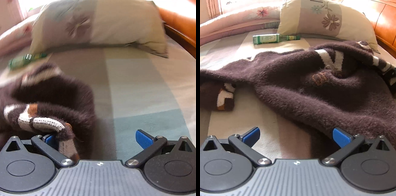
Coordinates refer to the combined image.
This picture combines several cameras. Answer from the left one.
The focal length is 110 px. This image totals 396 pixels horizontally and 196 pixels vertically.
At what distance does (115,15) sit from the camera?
345 millimetres

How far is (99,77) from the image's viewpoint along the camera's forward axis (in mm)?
342

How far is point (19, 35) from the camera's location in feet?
1.837

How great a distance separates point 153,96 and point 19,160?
1.012 feet

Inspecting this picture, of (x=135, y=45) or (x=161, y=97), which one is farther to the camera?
(x=135, y=45)

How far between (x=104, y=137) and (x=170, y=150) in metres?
0.165

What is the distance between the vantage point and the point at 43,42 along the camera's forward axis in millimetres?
435

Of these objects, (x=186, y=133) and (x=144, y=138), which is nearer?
(x=144, y=138)

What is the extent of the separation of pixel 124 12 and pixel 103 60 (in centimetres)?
21.7

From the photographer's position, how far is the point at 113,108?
0.272 m

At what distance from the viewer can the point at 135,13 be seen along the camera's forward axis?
332 millimetres

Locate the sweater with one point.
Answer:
(51, 98)

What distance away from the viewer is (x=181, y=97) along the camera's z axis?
272 mm

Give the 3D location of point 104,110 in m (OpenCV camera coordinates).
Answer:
(0.016, 0.030, 0.269)

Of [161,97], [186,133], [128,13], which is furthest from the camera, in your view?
[128,13]

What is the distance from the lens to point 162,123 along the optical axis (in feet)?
0.762

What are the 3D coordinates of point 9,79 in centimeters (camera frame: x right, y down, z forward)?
(-42.0, -9.4, 41.6)

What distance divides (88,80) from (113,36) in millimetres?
219
